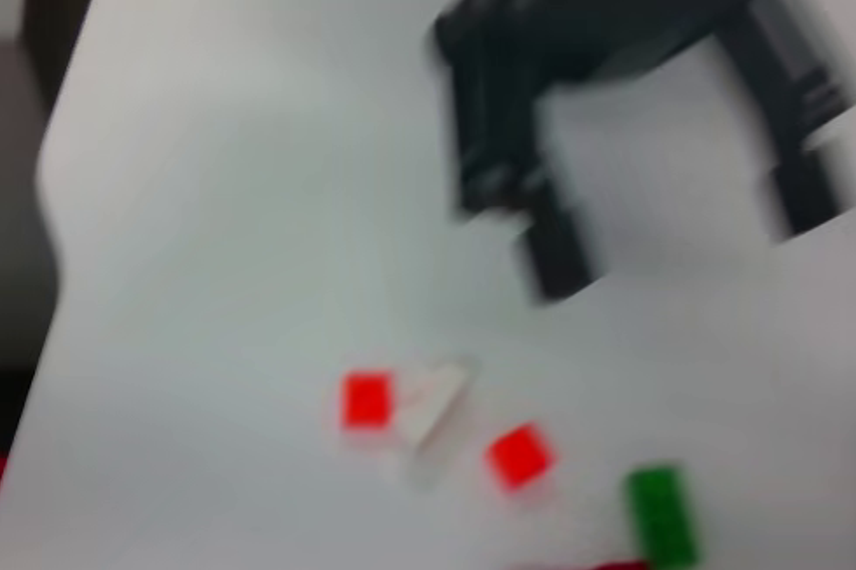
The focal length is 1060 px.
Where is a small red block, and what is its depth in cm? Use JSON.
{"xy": [521, 453], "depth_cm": 35.8}
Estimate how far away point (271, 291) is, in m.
0.39
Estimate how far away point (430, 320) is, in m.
0.38
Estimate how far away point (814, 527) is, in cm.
35.4
